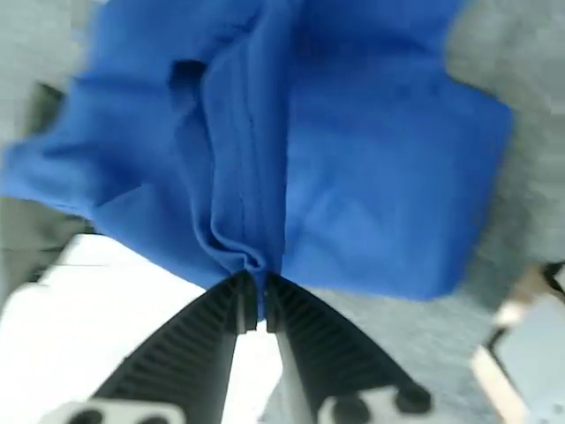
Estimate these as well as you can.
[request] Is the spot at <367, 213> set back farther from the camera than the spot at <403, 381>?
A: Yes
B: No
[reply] A
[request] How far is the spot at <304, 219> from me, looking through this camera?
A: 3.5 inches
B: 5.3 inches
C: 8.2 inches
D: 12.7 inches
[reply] C
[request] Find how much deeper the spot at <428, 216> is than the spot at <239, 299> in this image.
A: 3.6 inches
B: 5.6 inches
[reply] A
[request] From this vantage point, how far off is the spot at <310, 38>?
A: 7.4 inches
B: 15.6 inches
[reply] A
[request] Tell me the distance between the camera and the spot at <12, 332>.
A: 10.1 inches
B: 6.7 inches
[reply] A
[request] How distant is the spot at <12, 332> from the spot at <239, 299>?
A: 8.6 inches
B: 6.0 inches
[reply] A
